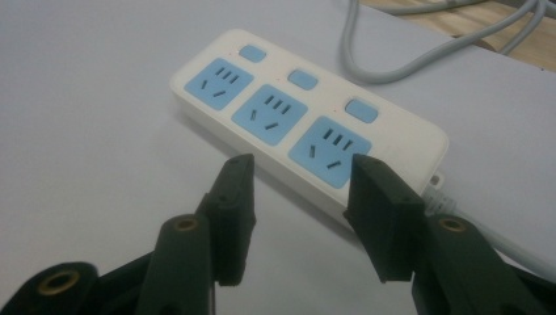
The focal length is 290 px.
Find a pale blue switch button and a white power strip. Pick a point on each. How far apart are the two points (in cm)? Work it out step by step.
Pale blue switch button: pixel (359, 109), depth ≈ 16.6 cm
White power strip: pixel (294, 116), depth ≈ 16.7 cm
Gap across the image ≈ 3.8 cm
Depth gap = 16.7 - 16.6 = 0.1 cm
Straight-line distance = √(gap across the image² + depth gap²) = √(3.8² + 0.1²) = 3.8 cm
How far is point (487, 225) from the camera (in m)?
0.160
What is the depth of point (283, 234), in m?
0.164
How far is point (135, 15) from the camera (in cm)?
27.1
